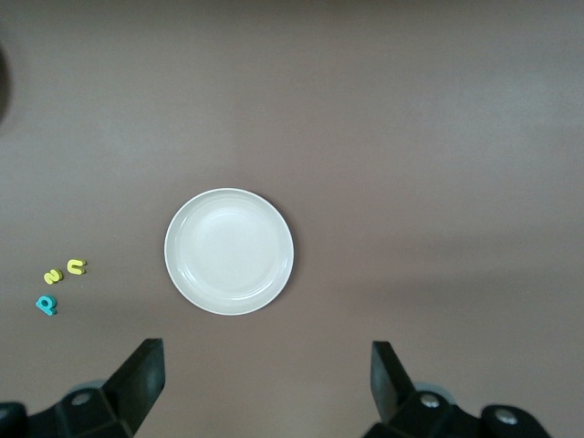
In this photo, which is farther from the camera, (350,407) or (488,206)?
(350,407)

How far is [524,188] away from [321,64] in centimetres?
36.5

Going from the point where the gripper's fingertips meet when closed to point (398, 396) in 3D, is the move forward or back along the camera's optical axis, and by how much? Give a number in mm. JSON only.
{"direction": "back", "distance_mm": 51}

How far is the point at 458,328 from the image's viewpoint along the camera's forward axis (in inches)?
22.45

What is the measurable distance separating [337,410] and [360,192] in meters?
0.368

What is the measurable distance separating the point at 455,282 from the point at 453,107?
27.2 cm

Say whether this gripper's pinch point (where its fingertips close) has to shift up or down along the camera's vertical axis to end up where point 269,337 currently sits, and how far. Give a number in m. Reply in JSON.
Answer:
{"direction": "down", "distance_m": 0.132}

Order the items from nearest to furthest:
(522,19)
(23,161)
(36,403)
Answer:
(522,19) → (23,161) → (36,403)

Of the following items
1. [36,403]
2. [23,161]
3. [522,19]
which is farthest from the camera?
[36,403]

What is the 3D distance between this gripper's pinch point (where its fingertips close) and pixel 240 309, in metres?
0.409

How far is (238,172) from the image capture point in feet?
1.796

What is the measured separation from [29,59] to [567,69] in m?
0.806

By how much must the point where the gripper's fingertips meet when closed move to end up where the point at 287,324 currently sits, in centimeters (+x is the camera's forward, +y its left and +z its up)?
(41.3, 0.0, -11.0)

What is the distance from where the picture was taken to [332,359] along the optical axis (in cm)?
58.3

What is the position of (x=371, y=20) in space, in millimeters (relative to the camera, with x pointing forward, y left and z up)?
(515, -114, 294)

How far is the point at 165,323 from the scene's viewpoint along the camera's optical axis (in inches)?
22.92

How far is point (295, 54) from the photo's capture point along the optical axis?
1.716ft

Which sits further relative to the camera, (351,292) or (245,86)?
(351,292)

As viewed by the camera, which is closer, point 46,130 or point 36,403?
point 46,130

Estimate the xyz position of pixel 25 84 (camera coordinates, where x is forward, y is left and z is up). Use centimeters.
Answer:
(53.6, 41.3, 20.9)

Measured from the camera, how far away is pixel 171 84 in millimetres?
532

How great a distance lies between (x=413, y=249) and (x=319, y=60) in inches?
12.72

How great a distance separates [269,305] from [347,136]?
0.294 metres

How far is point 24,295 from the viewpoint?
0.580 meters

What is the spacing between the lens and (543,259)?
0.554m

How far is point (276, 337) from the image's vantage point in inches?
22.85

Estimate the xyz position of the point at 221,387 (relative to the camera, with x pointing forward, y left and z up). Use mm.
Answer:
(594, 124, -282)
